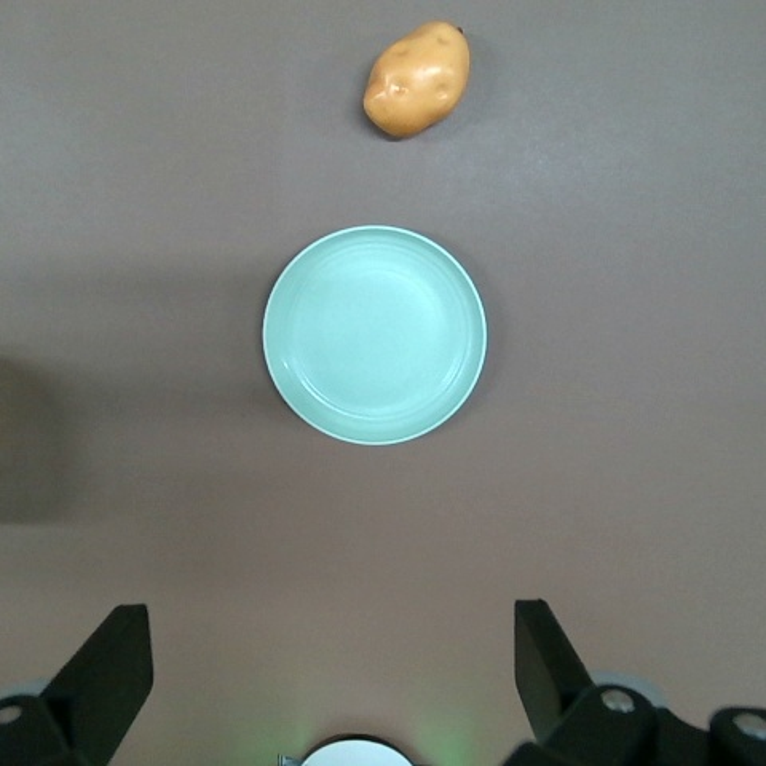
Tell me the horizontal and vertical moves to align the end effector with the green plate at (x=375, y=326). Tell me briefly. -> Adjust 0.2 inches right and 2.1 inches up.
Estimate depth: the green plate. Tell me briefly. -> The depth is 22.0 inches.
